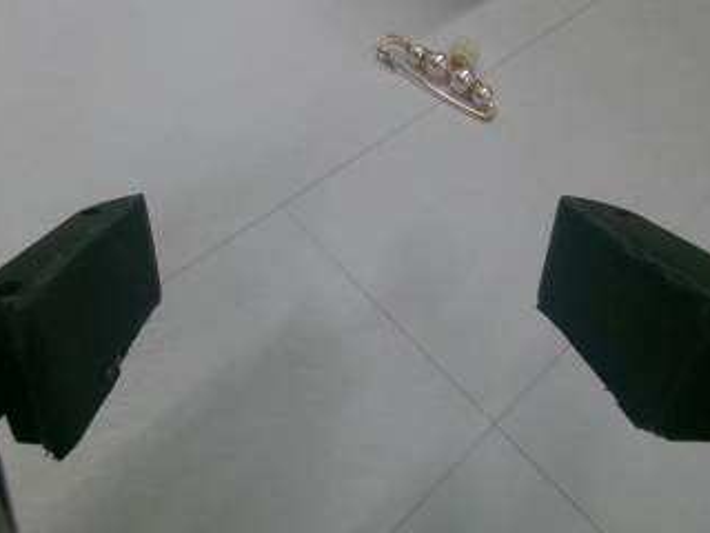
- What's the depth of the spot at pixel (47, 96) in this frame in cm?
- about 17cm
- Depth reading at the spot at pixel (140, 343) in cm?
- about 13cm
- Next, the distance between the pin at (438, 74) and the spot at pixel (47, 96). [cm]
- about 15cm
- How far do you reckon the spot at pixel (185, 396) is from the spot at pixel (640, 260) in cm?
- about 11cm
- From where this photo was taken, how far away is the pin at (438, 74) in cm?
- about 20cm
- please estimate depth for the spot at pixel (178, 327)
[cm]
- about 14cm
